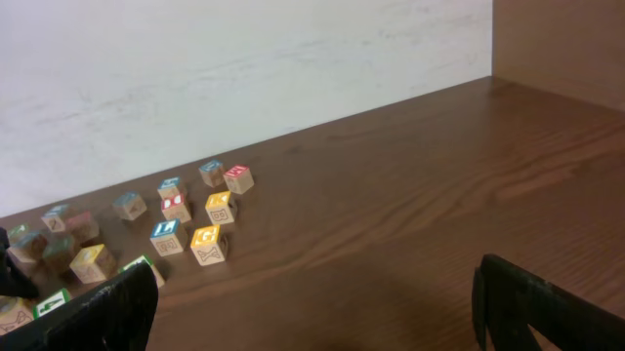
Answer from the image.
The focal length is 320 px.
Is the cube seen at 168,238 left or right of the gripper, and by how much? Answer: 167 mm to the left.
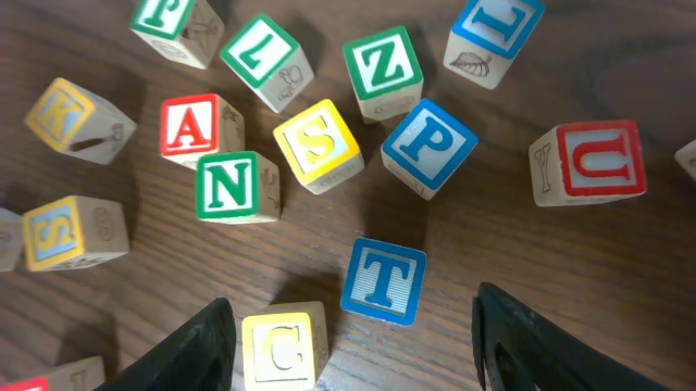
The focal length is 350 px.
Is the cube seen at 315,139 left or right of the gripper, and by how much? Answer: 13 mm to the left.
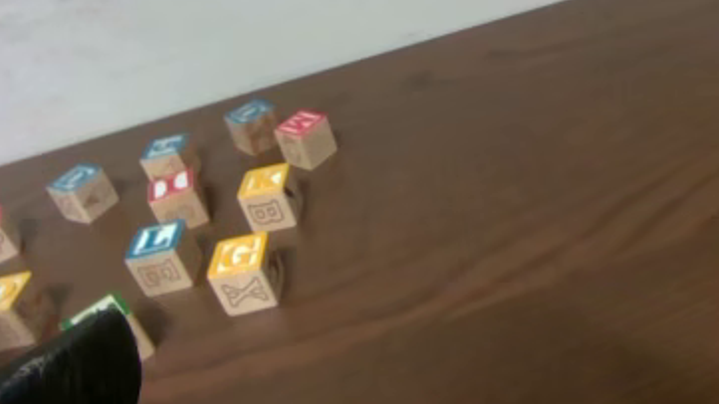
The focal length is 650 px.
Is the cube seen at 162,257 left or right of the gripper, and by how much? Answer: 167 mm to the left.
